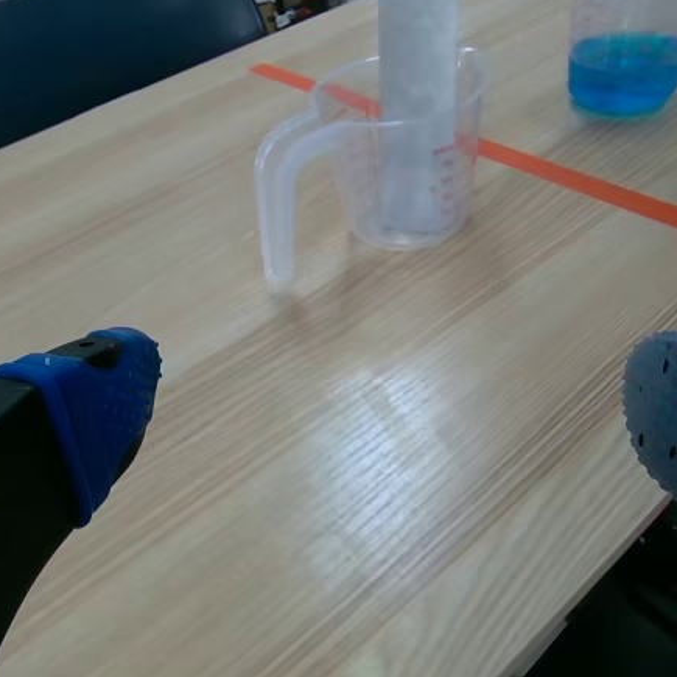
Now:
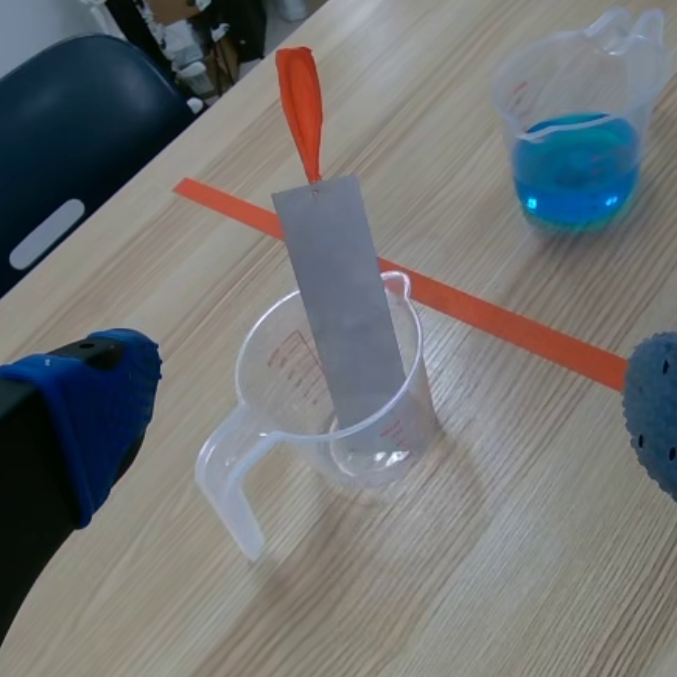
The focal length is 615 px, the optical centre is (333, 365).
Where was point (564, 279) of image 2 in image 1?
[601, 146]
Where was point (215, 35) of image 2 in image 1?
hidden
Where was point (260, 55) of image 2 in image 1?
hidden
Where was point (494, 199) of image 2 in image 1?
[545, 97]
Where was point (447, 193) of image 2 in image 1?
[503, 90]
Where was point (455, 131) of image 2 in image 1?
[517, 55]
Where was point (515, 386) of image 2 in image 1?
[546, 205]
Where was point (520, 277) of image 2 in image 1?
[561, 142]
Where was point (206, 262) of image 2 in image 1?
[270, 113]
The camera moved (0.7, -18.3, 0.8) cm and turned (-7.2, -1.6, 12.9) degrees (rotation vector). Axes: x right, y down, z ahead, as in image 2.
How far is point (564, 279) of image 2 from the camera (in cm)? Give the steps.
Match in image 1: (601, 146)
Lens distortion: small
With the camera's turn undone = (601, 146) rotated by (7.2, 1.6, -12.9) degrees = (570, -10)
Disparity in y = -10 - 279 = -289 px
Pixels from centre = -10 - 365 = -375 px
Depth = (focal length × move down - pixels from centre × move ahead) / disparity = (615 × (-18.3) - (-375) × 0.8) / (-289) = (-11254.5 - (-300)) / (-289) = -10954.5 / (-289) = 37.9 cm
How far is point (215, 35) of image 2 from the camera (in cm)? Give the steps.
Match in image 1: hidden, so can't triangulate
Estimated depth ≈ 192.5 cm
